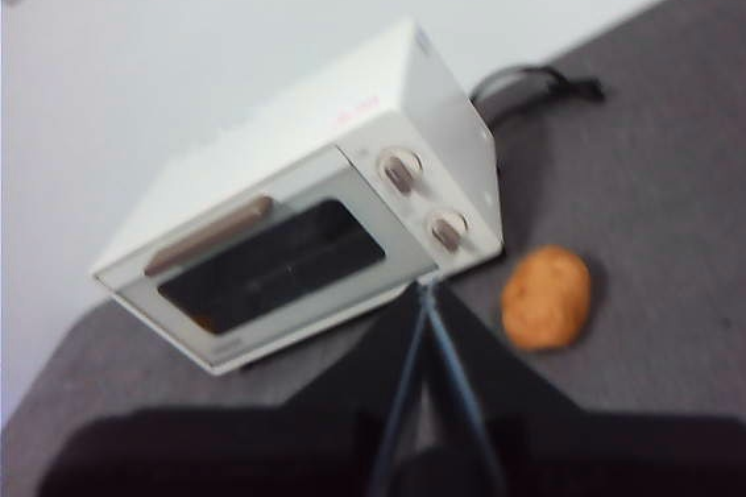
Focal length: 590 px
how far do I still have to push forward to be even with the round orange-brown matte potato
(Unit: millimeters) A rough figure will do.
259 millimetres ahead.

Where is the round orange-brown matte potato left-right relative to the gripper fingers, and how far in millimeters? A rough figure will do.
84 millimetres to the right, more or less.

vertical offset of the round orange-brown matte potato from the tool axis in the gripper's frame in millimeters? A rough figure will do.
I'd say 165 millimetres down.

